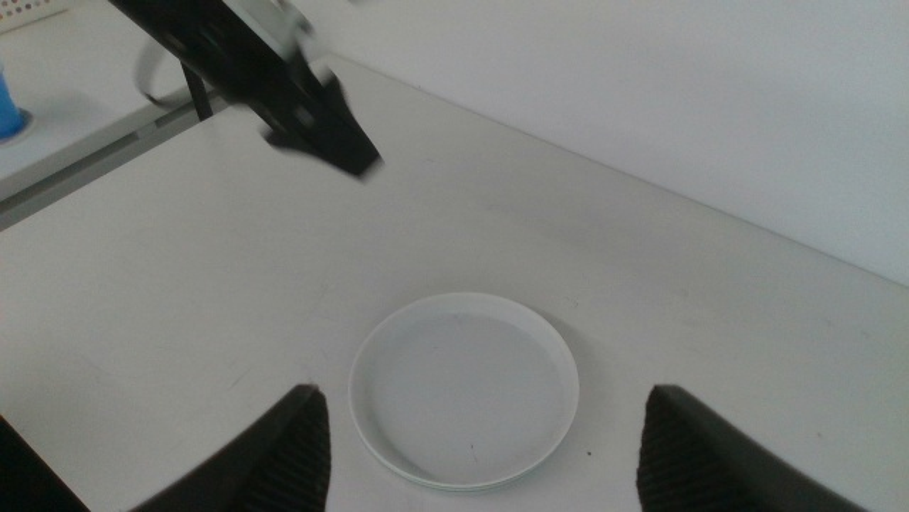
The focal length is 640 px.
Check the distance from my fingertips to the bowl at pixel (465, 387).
424 mm
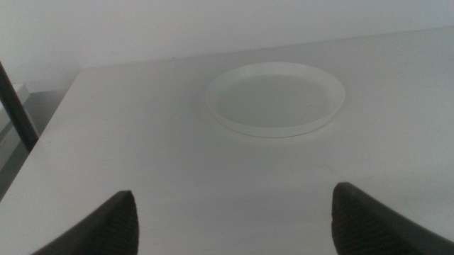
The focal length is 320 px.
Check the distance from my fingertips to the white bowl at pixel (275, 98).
347 mm
